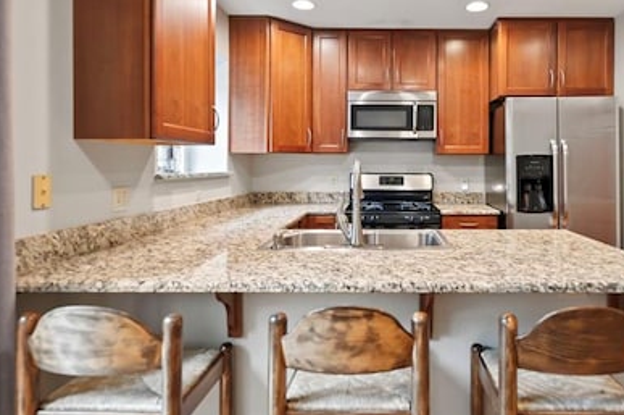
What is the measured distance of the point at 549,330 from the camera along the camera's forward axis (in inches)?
41.0

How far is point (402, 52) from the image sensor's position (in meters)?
3.54

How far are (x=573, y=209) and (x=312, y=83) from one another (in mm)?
2272

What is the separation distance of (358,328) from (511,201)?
240 cm

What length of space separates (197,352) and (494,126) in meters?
2.85

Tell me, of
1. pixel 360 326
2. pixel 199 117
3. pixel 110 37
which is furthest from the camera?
pixel 199 117

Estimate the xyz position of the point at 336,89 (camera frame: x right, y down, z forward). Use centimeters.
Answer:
(22, -100, 366)

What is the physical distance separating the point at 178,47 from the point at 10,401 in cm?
129

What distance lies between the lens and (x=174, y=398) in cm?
126

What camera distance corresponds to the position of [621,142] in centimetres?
290

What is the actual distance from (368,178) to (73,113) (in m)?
2.46

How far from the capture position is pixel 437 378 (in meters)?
1.60

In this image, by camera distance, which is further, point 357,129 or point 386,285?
point 357,129

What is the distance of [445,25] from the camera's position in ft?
10.9

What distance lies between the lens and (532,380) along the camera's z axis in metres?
1.27

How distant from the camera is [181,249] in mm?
1902

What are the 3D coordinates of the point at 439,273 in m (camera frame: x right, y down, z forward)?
(0.40, 0.20, 1.34)

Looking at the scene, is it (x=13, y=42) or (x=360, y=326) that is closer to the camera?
(x=360, y=326)

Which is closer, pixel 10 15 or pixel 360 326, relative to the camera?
pixel 360 326

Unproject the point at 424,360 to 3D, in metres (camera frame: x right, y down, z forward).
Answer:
(0.29, 0.38, 1.14)

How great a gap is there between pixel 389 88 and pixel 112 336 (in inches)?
116

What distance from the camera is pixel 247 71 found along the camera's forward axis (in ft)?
11.5

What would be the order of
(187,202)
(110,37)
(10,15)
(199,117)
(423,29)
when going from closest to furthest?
(10,15)
(110,37)
(199,117)
(187,202)
(423,29)
